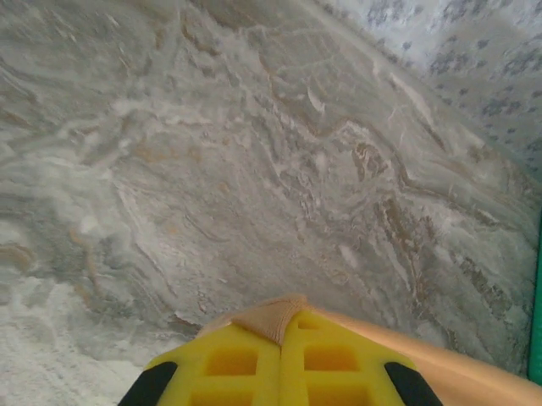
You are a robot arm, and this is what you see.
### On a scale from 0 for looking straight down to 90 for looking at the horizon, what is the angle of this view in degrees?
25 degrees

